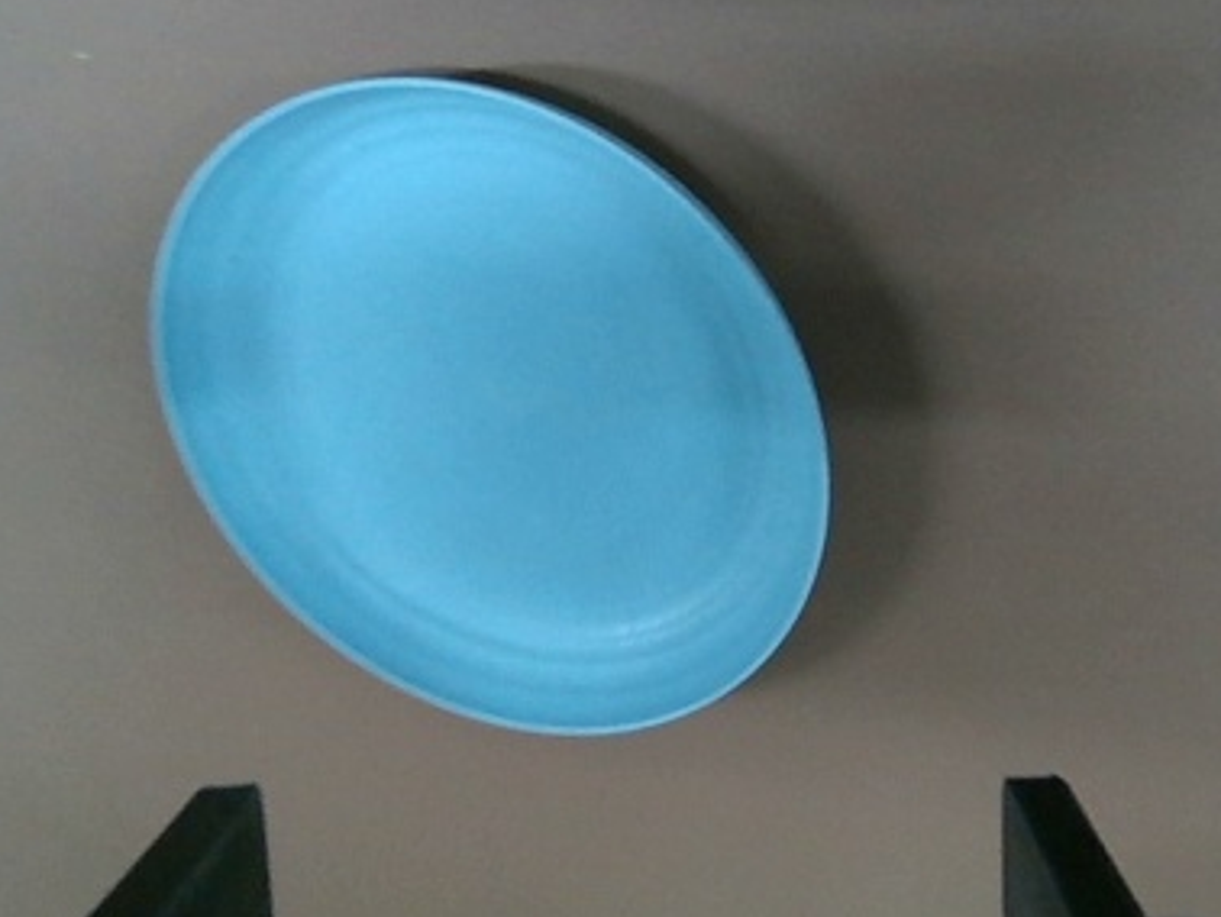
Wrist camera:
The blue plate at <489, 398> measures twenty centimetres across.
